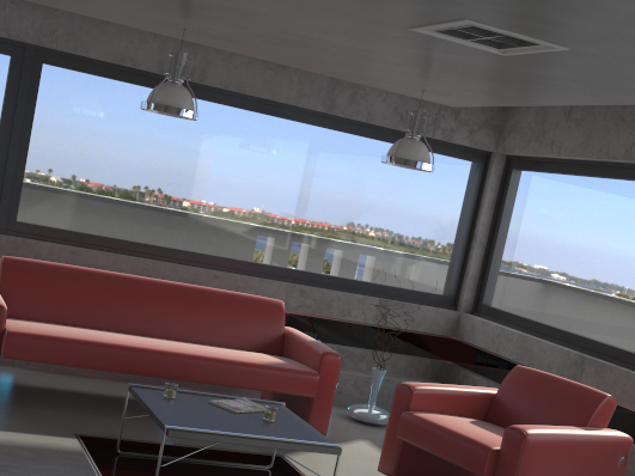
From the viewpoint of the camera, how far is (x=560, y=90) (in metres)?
6.46

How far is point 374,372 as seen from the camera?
8.74m

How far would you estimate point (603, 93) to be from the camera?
6268 millimetres

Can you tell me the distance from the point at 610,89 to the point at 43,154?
14.9ft

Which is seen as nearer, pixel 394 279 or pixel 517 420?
pixel 517 420

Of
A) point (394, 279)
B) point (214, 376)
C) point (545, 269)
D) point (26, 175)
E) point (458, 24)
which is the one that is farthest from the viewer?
point (394, 279)

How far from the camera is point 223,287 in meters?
9.01

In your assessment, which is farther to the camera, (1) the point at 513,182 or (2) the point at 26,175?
(1) the point at 513,182

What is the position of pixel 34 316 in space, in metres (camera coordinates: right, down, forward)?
(-2.04, 0.56, 7.56)

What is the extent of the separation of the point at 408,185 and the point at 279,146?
1296 mm

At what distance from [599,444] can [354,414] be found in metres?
2.61

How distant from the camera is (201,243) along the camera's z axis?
29.7 ft

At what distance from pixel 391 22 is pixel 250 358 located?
3.06 metres

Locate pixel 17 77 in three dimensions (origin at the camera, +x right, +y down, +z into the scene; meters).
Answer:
(-2.34, -1.25, 8.31)

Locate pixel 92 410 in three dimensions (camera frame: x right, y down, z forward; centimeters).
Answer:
(-155, 119, 720)

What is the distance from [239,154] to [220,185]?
31 cm

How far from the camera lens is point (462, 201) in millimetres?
9944

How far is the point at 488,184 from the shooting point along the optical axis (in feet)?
32.3

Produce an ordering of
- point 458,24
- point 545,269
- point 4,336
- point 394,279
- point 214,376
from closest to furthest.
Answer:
point 458,24 < point 4,336 < point 214,376 < point 545,269 < point 394,279

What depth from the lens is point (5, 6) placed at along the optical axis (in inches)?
320

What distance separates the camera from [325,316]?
370 inches

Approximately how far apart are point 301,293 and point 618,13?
5435 mm

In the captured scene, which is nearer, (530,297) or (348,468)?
(348,468)
